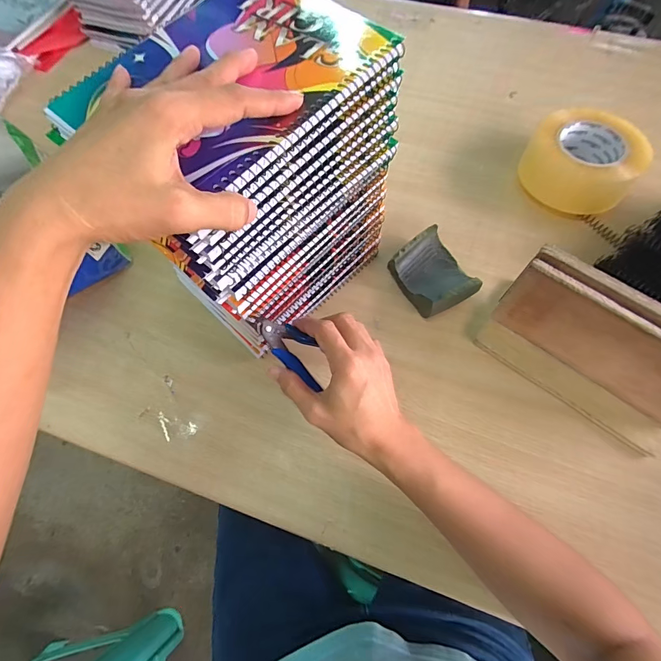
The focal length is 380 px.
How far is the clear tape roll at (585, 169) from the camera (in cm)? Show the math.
Endpoints: (518, 162), (651, 162)
Real span ≈ 16.3 cm
Span in the image = 651 − 518 = 133 px
Depth = focal length × real span / span in the image = 380 × 16.3 / 133 = 46.6 cm
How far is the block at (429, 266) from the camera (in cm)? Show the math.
Endpoints: (407, 241), (457, 304)
Real span ≈ 9.0 cm
Span in the image = √((457 − 407)² + (304 − 241)²) = 80 px
Depth = focal length × real span / span in the image = 380 × 9.0 / 80 = 42.8 cm
